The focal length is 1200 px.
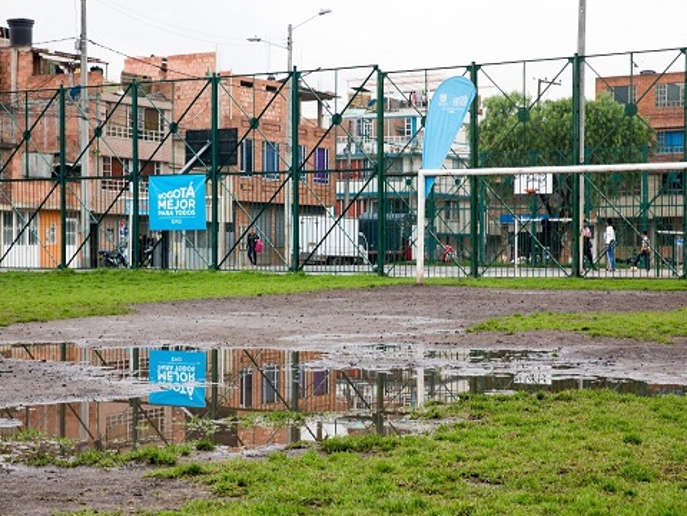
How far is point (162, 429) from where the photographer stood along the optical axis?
8.27 metres

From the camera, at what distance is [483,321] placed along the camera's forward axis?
1707cm

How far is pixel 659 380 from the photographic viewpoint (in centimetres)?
1052

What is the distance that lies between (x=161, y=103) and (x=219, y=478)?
60872 mm

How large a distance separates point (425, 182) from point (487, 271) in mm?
5055

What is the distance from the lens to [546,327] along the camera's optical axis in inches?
623

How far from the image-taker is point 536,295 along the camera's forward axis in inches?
899

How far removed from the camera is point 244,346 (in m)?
14.0

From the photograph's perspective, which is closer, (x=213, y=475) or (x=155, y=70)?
(x=213, y=475)

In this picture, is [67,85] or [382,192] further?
[67,85]

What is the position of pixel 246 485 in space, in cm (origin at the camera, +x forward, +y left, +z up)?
(631, 51, -120)

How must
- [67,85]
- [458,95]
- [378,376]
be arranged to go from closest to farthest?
1. [378,376]
2. [458,95]
3. [67,85]

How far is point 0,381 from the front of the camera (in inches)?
428

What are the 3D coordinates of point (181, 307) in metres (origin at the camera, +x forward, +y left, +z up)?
(20.97, 2.85, -0.87)

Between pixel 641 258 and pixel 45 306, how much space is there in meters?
19.8

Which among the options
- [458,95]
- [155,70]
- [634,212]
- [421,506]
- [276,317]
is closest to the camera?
[421,506]

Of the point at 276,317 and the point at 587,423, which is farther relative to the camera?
the point at 276,317

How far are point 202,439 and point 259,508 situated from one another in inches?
83.8

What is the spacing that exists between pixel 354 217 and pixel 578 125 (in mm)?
10873

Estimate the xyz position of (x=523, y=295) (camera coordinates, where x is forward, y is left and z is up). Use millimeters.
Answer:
(22846, -3417, -722)

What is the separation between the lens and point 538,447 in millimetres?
7218

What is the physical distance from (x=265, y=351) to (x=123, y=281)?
1782 cm

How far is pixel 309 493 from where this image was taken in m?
6.02
